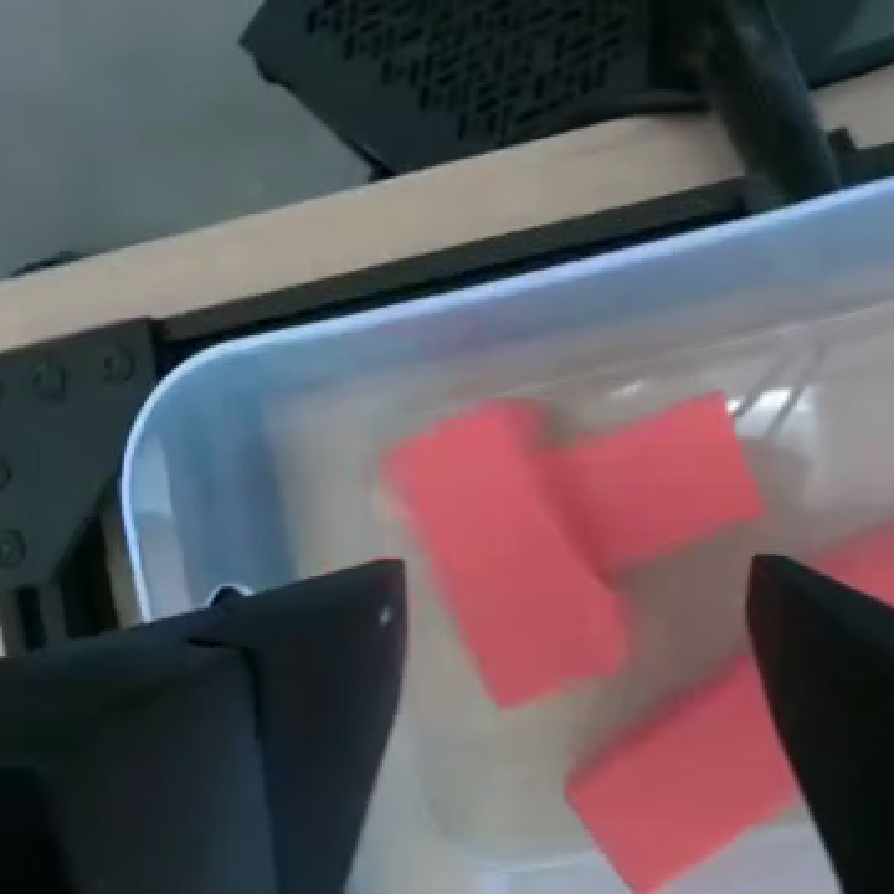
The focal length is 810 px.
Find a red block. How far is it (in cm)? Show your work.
Location: (659, 485)
Endpoints: (575, 513), (744, 453)
Span in pixels = √((744 - 575)² + (513 - 453)²) = 179 px
Real span ≈ 4.0 cm
Depth = focal length × real span / span in pixels = 810 × 4.0 / 179 = 18.1 cm
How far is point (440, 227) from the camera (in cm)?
21.4
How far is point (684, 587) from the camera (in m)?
0.199
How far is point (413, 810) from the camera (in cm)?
21.2
